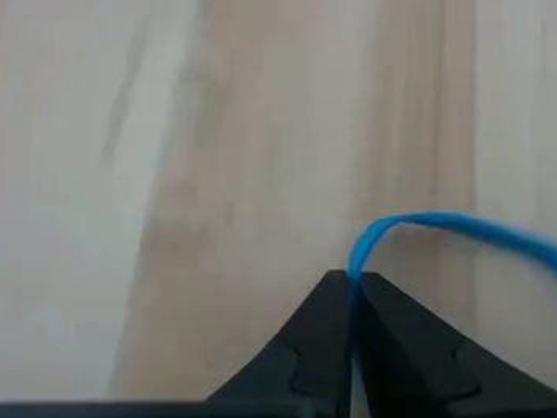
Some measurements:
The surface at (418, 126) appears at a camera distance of 123 millimetres.
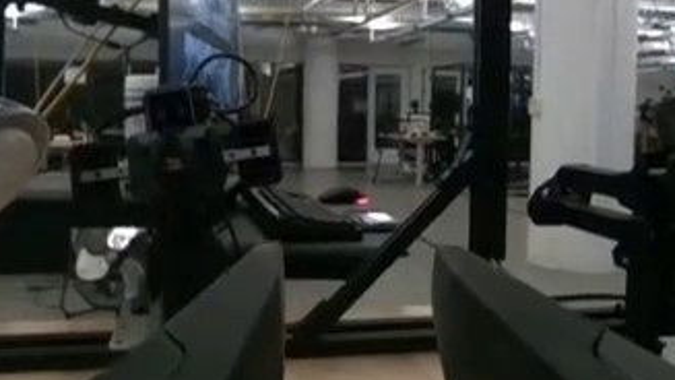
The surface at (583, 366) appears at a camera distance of 69 millimetres.
